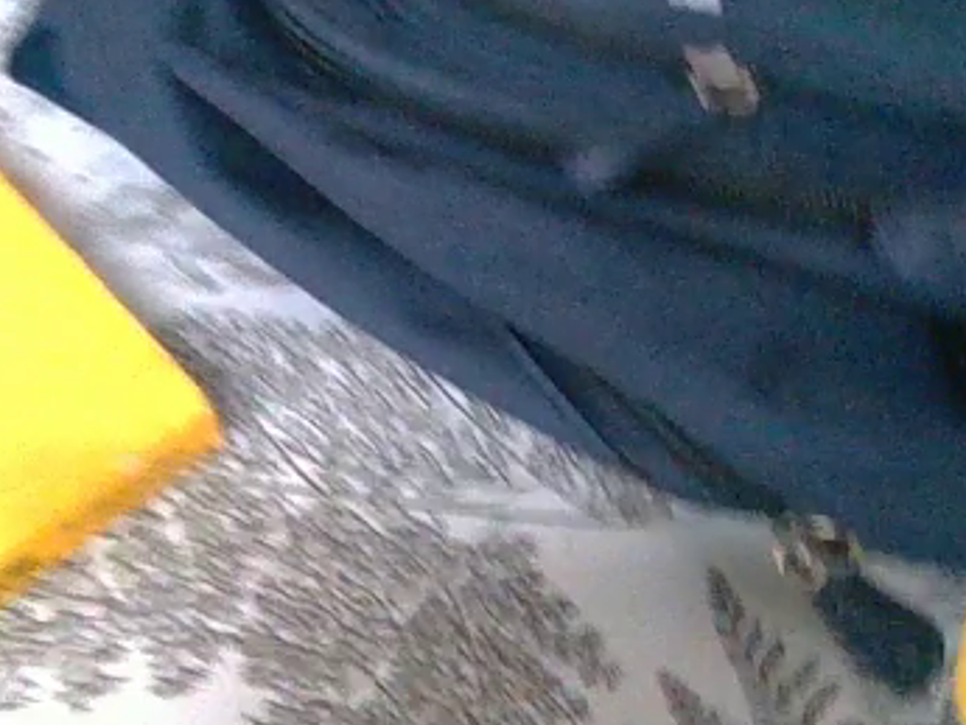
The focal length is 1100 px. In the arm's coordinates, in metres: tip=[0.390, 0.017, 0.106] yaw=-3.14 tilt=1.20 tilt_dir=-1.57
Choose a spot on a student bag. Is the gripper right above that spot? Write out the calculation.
Student bag: pixel (707, 37)
Going straight down, the gripper lands: below the image
Error right in the image ≈ 0.049 m
Error up in the image ≈ 0.111 m
Image right, in the arm's axes = (cos(yaw), sin(yaw)) = (cos(-3.14), sin(-3.14)) = (-1.000, -0.002)
Image up, in the arm's axes = (-sin(yaw), cos(yaw)) = (0.002, -1.000)
Move = error right × image right + error up × image up = 0.049 × (-1.000, -0.002) + 0.111 × (0.002, -1.000) = (-0.049, -0.111) m
Target = tip + move = (0.390, 0.017) + (-0.049, -0.111) = (0.341, -0.094) m
Distance to move = √((-0.049)² + (-0.111)²) = 0.121 m
Lined up (within 0.02 m)? 0.121 ≥ 0.02, so no
